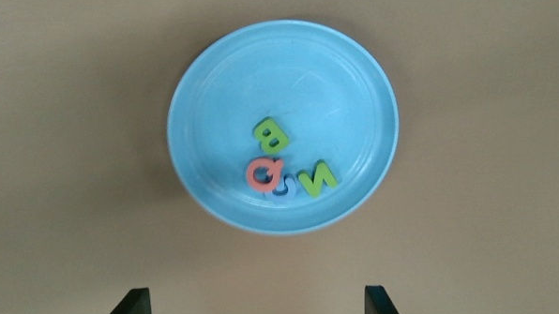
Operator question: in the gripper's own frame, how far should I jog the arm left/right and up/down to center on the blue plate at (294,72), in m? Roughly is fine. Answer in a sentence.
It's 0.02m to the right and 0.12m up in the gripper's frame.
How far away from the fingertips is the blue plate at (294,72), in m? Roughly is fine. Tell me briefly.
0.20m from the fingertips.
